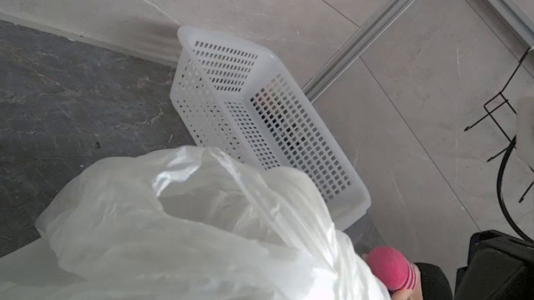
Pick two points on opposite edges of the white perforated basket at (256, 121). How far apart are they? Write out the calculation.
Actual span ≈ 34.5 cm
Edge pixels: (178, 64), (355, 169)
Span in pixels = √((355 - 178)² + (169 - 64)²) = 206 px
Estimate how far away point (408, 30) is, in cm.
88.3
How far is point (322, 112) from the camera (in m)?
1.014
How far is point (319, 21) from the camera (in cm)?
82.8
